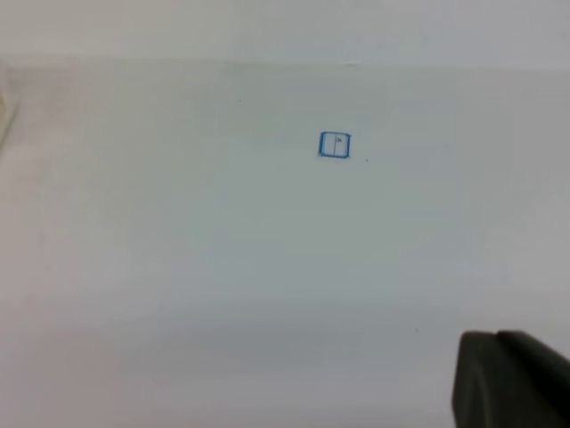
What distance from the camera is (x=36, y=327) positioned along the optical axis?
0.317m

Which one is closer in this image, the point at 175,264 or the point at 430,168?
the point at 175,264

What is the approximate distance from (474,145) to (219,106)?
23.4cm

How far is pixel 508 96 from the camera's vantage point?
551 millimetres

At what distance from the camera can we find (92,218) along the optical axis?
38.4cm

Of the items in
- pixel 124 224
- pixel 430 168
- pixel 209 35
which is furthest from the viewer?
pixel 209 35

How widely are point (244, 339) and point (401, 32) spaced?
382mm

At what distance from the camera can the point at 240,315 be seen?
0.336 metres

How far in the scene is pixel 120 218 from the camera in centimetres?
38.6

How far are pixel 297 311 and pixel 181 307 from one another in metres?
0.072

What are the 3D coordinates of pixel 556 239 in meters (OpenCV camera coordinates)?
(0.212, 0.007, 0.413)

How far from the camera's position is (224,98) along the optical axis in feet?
1.681

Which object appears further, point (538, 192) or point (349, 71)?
point (349, 71)

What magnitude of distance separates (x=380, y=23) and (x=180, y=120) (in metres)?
0.230

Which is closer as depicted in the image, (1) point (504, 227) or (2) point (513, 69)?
(1) point (504, 227)

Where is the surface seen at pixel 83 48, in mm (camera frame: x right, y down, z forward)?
(-193, -182, 549)

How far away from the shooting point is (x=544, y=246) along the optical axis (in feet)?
1.335

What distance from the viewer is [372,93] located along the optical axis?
54.0 cm

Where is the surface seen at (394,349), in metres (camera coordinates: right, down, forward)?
(0.072, 0.073, 0.328)

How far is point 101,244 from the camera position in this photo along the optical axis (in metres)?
0.366

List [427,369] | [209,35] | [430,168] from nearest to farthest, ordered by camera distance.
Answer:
[427,369] < [430,168] < [209,35]

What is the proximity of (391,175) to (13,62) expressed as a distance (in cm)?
37.5

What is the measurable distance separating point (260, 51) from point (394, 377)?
0.377 m
